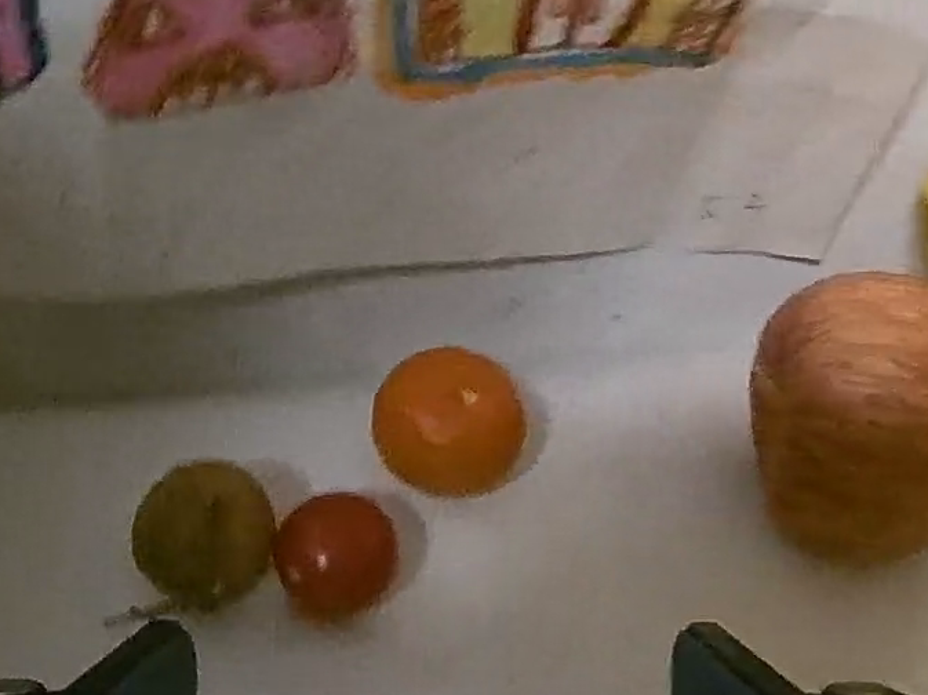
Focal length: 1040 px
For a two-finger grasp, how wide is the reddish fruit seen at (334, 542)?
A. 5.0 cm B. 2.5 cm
B

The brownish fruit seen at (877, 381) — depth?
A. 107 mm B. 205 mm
B

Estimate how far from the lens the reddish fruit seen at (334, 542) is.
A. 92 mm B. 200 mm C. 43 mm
B

